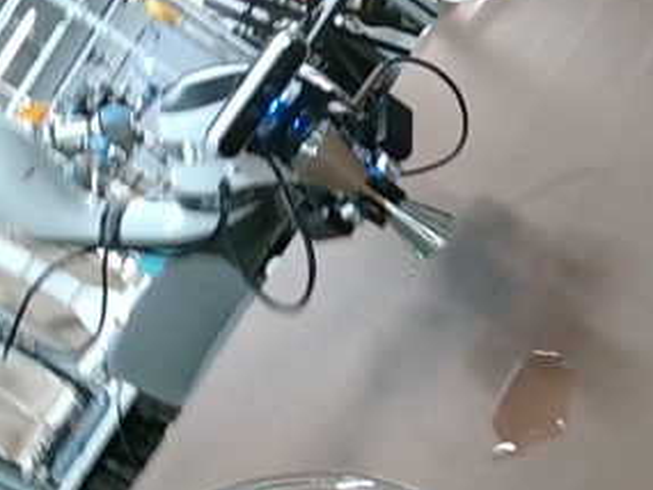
1. Find the distance between point 262,154 and the camera. A rough figure will do. Reply in plain English.
Roughly 67 cm.
2. Point 315,328 is how far from the camera? A rough figure will do. Reply in plain English.
Looks like 119 cm.
3. Checking: how far is point 619,294 from my camera right now? A rough figure will do. Reply in plain English.
It's 57 cm away.
